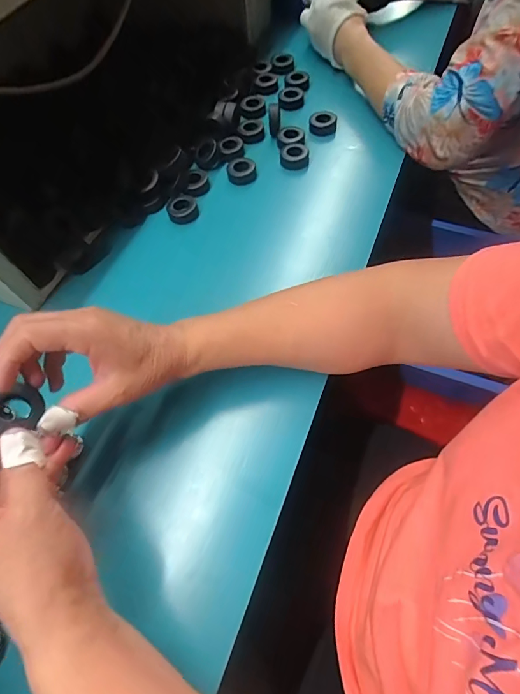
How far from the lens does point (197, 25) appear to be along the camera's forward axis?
61.3cm

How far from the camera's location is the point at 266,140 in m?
0.568

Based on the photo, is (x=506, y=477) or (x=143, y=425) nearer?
(x=506, y=477)

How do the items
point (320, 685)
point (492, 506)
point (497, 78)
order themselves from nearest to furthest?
1. point (492, 506)
2. point (497, 78)
3. point (320, 685)

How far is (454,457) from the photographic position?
0.954 ft

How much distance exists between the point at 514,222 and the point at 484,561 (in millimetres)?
633

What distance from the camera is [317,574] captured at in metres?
0.526

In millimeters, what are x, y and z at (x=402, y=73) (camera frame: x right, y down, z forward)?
(182, -350, 504)

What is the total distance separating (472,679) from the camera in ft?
0.706

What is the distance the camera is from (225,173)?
0.527m

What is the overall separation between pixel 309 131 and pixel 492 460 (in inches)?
19.81

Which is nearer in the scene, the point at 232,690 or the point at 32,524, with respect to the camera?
the point at 32,524

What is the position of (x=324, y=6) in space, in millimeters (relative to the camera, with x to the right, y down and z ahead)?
(104, -554, 640)

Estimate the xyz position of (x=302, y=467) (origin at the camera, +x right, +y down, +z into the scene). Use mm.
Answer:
(60, 170, 554)

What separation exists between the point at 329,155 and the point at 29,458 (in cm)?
49.9

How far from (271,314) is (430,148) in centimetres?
33.3

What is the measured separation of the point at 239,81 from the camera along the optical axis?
0.621 meters

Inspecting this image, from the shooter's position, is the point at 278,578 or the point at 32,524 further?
the point at 278,578

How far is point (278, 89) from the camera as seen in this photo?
64.4 centimetres

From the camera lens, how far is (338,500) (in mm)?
544

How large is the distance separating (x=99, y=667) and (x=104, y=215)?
0.433 metres

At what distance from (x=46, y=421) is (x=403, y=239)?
0.662 meters

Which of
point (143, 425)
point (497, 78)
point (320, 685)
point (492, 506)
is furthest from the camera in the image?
point (320, 685)
